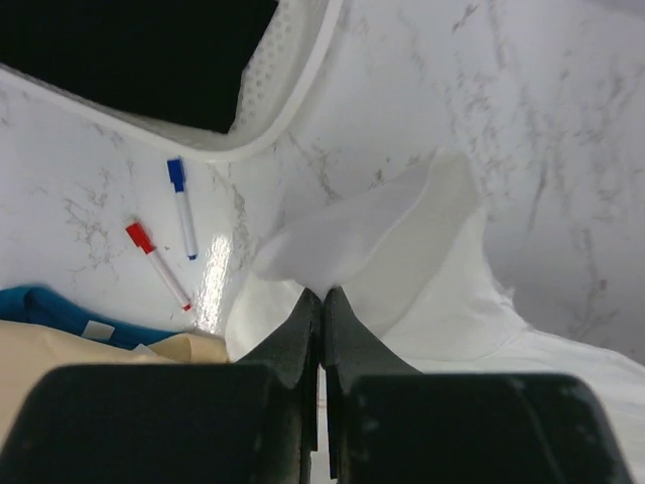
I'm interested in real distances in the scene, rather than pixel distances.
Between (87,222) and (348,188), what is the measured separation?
275mm

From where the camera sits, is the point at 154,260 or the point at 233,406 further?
the point at 154,260

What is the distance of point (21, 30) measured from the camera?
1.120 ft

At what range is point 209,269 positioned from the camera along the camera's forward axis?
423 millimetres

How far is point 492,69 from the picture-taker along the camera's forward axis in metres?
0.443

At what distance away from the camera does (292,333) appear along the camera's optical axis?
9.5 cm

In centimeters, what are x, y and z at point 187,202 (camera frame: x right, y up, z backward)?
(-14.8, 4.4, -41.5)

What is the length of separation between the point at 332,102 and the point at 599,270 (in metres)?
0.378

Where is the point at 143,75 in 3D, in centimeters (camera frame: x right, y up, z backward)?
(-16.9, 15.4, -35.7)

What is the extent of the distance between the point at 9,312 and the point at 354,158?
386 millimetres

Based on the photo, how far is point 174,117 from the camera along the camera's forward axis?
39.0 centimetres

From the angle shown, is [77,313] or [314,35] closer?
[314,35]

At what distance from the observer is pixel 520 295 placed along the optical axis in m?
0.465

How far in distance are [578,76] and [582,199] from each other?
14.3 cm

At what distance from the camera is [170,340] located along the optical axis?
1.351ft

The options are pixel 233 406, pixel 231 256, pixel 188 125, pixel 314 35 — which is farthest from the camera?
pixel 231 256

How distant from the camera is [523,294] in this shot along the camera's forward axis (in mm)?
466

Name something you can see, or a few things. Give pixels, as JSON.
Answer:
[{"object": "white t-shirt", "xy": [402, 243]}]
